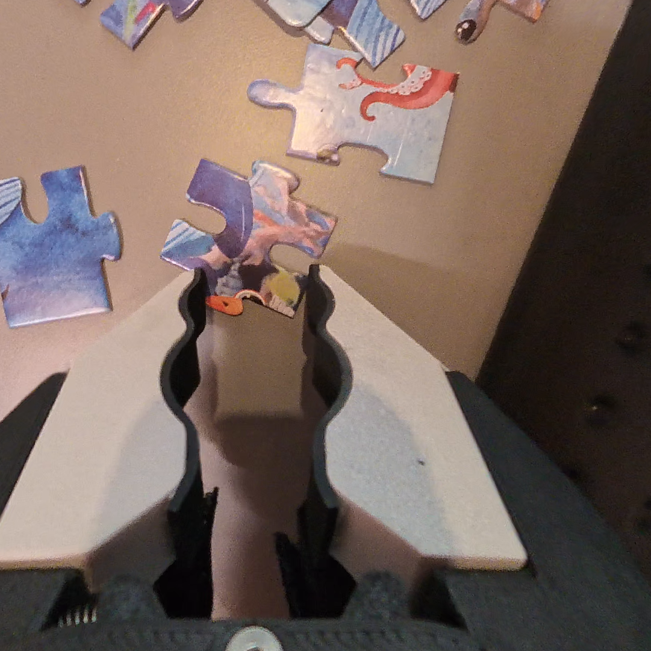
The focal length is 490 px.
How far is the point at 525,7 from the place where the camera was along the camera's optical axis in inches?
6.14

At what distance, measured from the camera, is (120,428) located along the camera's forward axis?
0.253ft

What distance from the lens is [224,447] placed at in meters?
0.154

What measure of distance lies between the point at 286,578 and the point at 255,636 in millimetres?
119

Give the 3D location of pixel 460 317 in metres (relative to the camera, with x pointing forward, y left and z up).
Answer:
(0.161, -0.041, 0.003)

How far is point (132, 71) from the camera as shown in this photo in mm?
143

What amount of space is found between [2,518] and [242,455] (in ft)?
0.318

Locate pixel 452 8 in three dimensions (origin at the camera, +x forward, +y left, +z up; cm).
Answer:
(15.4, -3.7, 9.6)

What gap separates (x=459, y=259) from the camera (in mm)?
159

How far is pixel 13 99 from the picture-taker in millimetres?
139

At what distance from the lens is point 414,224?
0.157 metres

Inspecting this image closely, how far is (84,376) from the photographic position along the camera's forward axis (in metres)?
0.087

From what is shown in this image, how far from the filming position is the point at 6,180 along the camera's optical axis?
0.459 feet

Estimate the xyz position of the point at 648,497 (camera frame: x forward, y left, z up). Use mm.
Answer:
(149, -87, -47)
